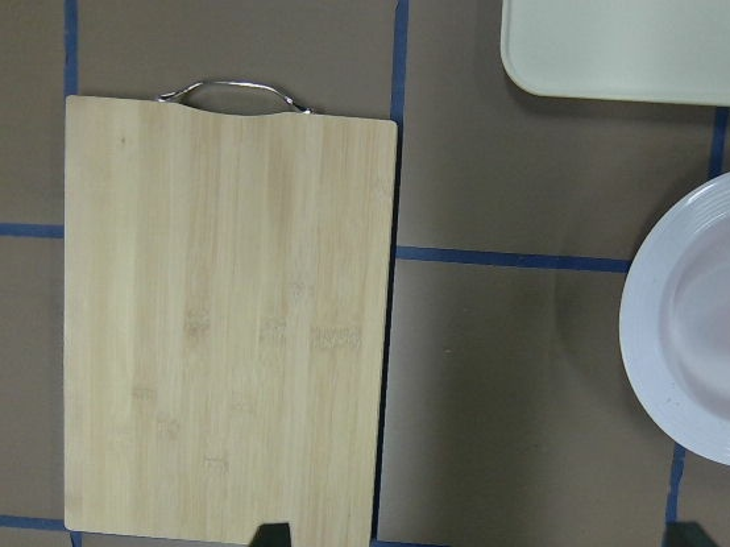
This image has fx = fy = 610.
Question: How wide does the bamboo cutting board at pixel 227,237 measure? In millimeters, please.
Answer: The bamboo cutting board at pixel 227,237: about 237 mm.

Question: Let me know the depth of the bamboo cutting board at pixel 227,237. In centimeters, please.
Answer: Depth: 44.8 cm.

